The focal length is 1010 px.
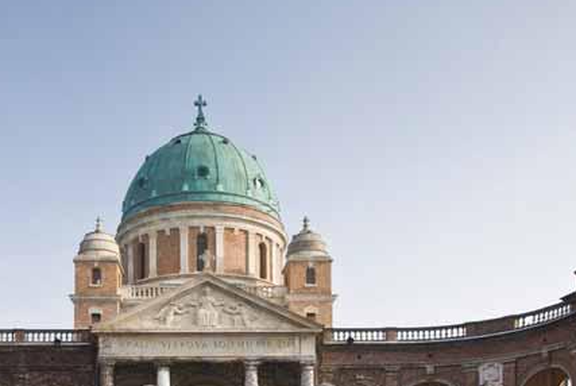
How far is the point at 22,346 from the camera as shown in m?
44.7

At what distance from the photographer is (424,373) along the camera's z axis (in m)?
46.5

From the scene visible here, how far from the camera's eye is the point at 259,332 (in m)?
41.9

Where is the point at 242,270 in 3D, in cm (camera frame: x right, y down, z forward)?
(-241, 406, 5245)

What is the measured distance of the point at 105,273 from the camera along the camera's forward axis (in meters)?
49.4

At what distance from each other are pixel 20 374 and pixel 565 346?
2339cm

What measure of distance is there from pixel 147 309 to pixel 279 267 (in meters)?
15.1

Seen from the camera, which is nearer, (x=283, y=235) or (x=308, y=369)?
(x=308, y=369)

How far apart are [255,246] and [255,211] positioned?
74.5 inches

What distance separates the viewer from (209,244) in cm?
5194

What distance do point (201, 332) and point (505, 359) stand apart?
13.2m

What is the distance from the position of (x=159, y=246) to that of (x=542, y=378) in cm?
2049

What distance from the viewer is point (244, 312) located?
42148mm

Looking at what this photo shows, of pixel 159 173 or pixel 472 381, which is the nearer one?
pixel 472 381

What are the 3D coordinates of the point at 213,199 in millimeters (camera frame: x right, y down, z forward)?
(-3896, 323, 52561)

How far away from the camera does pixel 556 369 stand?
41106mm

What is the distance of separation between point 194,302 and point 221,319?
1326 millimetres

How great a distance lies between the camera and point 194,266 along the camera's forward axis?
170ft

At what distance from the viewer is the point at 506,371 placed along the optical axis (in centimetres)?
4371

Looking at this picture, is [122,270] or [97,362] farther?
[122,270]

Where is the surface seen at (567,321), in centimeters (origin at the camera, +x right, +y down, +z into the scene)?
(1068, 496, 3932)
